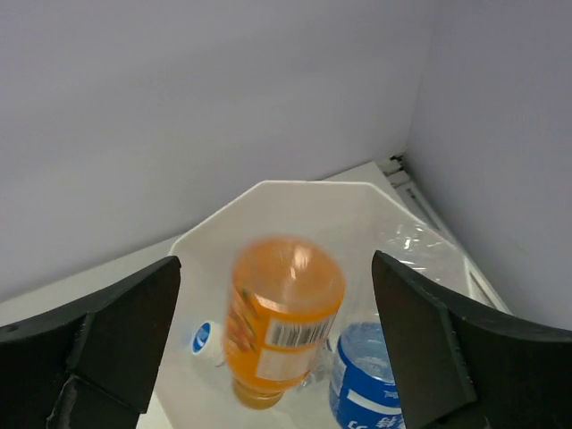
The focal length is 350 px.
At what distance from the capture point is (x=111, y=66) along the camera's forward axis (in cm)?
36.1

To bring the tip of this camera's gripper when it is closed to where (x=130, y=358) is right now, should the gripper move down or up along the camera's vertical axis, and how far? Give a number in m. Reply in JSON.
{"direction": "down", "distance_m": 0.022}

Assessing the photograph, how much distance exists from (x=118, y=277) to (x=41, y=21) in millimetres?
394

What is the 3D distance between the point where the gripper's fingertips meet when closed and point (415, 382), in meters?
0.07

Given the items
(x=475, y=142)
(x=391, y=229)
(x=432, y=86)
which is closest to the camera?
(x=391, y=229)

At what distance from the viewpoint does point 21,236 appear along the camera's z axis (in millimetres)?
481

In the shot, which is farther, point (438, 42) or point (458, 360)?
point (438, 42)

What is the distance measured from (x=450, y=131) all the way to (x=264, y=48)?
278 mm

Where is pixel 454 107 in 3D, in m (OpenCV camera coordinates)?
(0.221, -0.145, 0.465)

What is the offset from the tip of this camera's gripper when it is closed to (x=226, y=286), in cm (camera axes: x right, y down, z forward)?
(-4.8, 4.1, 15.7)

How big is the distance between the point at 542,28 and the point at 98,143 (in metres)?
0.47

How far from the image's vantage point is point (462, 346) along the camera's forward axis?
0.07 metres

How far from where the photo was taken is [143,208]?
0.53 metres

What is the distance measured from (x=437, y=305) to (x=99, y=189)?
483 millimetres

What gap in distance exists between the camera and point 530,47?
1.085ft

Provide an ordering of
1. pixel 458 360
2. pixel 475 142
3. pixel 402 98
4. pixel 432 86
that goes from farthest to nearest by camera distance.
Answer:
pixel 402 98 → pixel 432 86 → pixel 475 142 → pixel 458 360

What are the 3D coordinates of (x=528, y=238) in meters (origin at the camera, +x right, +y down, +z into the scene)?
(0.291, 0.025, 0.422)

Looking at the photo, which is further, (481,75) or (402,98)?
(402,98)

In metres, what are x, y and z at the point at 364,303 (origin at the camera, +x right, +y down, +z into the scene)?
(0.072, 0.081, 0.333)

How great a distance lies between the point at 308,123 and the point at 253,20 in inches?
6.90

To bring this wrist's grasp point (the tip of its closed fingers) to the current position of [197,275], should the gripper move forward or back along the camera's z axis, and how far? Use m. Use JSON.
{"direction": "forward", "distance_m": 0.125}

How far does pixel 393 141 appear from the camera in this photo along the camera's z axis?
0.63 meters

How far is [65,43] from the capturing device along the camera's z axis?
330 millimetres

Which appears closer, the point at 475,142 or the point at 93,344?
the point at 93,344

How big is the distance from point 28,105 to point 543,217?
565 mm

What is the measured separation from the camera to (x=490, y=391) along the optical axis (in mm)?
64

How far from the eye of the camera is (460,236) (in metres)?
0.56
